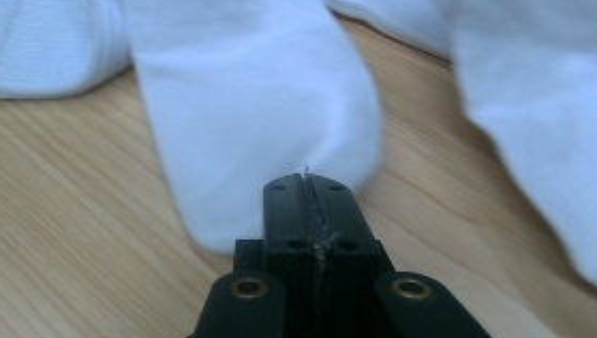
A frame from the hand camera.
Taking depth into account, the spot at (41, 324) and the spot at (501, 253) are 14.5 cm apart.
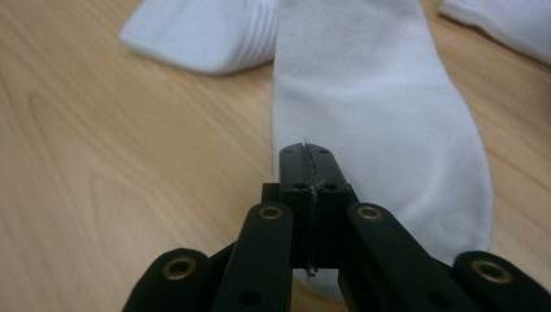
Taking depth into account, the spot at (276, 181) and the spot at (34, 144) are 11.0 cm apart.
